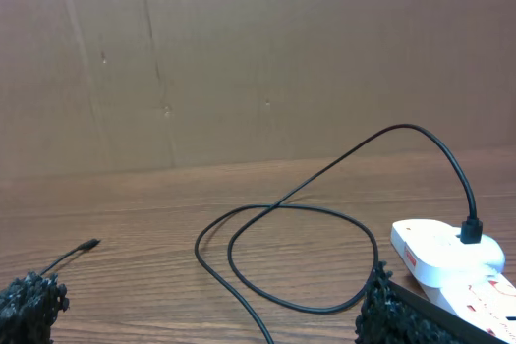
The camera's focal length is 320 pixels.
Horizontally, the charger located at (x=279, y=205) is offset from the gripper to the right.
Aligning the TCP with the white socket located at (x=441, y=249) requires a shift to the right.
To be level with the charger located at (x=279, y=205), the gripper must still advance 35 centimetres.
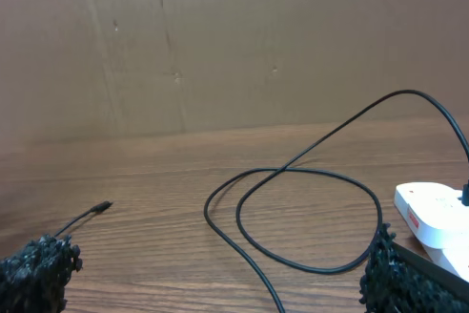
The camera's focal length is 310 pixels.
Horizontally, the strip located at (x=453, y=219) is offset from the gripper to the right.
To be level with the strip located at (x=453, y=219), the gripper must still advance 15 centimetres.
